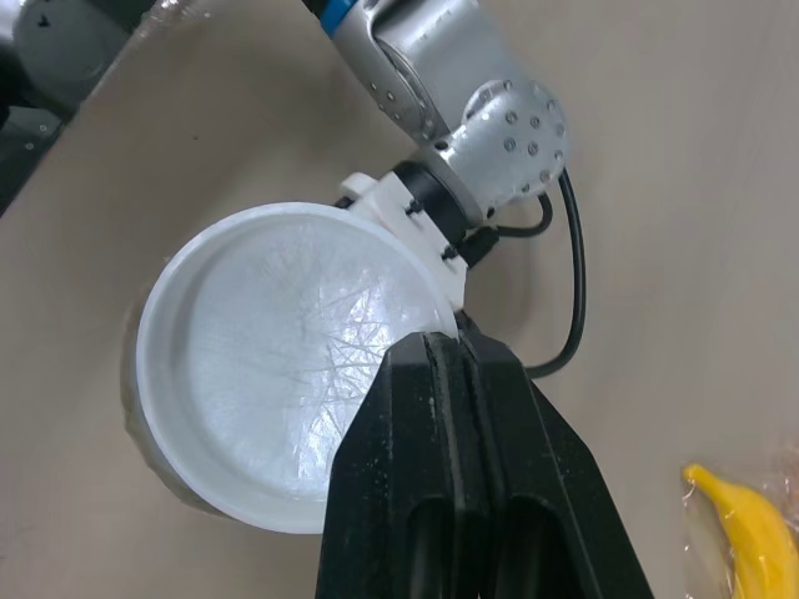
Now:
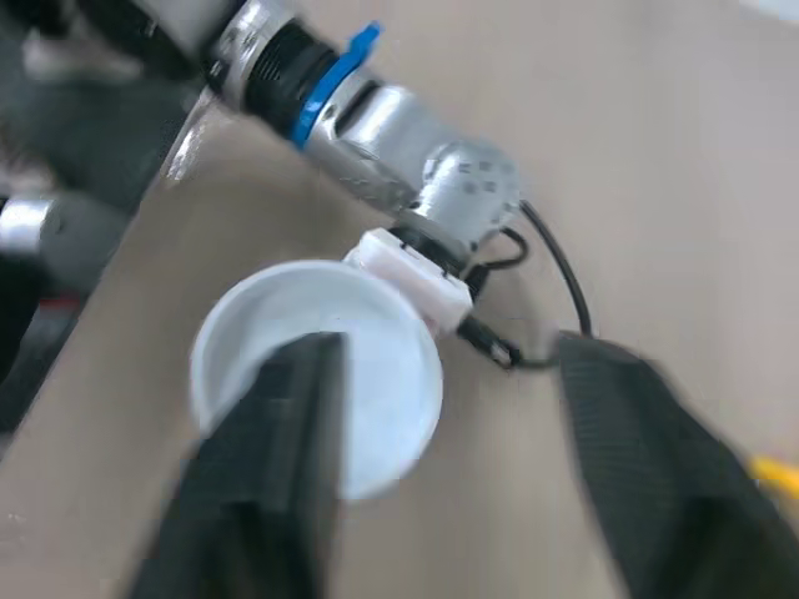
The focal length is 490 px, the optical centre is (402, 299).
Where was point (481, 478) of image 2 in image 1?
hidden
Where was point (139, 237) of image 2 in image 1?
[124, 84]
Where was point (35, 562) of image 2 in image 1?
out of view
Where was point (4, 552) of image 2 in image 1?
out of view
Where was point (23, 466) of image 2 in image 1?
out of view
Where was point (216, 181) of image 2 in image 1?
[228, 38]
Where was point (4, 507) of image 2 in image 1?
out of view
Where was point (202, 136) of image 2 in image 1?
out of view
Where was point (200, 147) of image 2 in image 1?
out of view
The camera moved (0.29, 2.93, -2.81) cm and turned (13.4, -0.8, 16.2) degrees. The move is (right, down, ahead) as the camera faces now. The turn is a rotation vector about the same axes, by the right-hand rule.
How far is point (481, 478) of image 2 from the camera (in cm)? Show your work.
In image 1: hidden, so can't triangulate
Depth ≈ 27.6 cm
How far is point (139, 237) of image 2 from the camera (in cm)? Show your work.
In image 1: (124, 84)
Lens distortion: small
With the camera's turn undone = (124, 84) rotated by (-13.4, 0.8, -16.2) degrees = (117, 287)
Disparity in y = 287 - 237 = 50 px
Pixels from centre = 287 - 299 = -12 px
Depth = (focal length · move down - pixels from centre · move ahead) / disparity = (490 · 2.93 - (-12) · (-2.81)) / 50 = (1435.7 - 33.72) / 50 = 1401.98 / 50 = 28.0 cm
